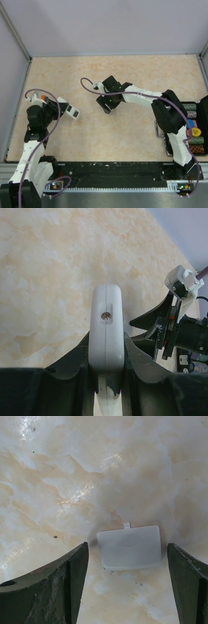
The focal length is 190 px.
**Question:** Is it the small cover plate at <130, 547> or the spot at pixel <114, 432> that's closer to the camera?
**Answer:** Should be the spot at pixel <114, 432>.

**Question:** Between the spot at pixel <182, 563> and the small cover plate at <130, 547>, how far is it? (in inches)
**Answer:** It's about 2.2 inches.

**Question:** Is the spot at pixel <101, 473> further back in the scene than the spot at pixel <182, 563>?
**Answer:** yes

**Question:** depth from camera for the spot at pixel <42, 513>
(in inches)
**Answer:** I'd say 6.1 inches.

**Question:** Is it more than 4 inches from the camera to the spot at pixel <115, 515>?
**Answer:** yes

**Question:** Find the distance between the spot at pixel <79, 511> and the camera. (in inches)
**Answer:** I'd estimate 5.9 inches.

